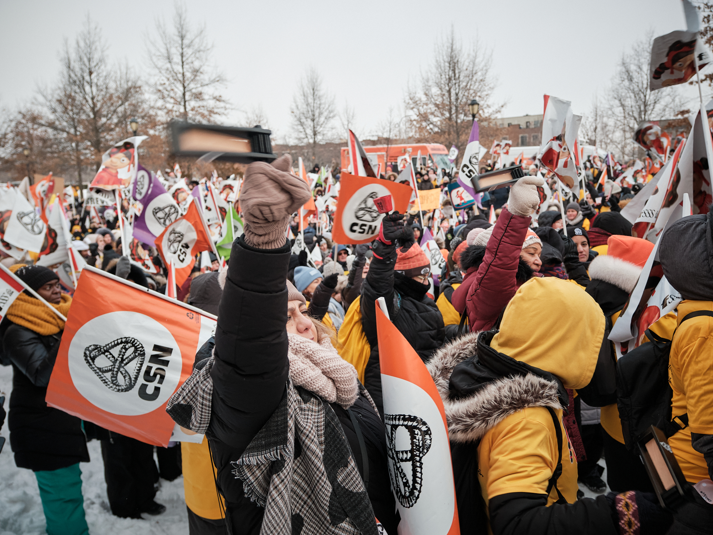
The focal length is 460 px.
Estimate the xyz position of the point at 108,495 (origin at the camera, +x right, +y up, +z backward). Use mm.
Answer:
(-2053, -1885, -3822)

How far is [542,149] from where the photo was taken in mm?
6027

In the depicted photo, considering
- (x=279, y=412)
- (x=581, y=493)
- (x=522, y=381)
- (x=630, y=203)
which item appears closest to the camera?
(x=279, y=412)

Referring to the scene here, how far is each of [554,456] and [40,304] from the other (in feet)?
11.5

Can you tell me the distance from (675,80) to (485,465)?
11.8 ft

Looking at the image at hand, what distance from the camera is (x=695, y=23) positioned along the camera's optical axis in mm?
3374

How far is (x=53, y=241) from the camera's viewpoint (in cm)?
655

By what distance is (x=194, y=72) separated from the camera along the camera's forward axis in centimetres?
3013

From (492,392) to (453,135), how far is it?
98.4 feet

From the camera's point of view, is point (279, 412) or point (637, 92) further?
point (637, 92)

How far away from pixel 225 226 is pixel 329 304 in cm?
345

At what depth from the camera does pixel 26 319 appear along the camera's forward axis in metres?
3.29

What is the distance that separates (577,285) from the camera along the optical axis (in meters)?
1.60

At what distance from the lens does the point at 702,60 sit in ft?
11.0

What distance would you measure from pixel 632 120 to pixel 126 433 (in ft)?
109

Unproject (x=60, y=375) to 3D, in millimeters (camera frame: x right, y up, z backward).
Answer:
(-1676, -612, -2623)

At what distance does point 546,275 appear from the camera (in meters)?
3.52

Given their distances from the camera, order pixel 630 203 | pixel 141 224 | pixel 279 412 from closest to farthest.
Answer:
1. pixel 279 412
2. pixel 630 203
3. pixel 141 224

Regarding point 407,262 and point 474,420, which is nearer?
point 474,420

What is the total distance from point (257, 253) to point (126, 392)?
2.03m

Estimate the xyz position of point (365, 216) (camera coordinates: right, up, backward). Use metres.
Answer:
(0.08, 0.44, -4.02)

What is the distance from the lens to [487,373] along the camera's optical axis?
1648 millimetres

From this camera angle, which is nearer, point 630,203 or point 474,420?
point 474,420
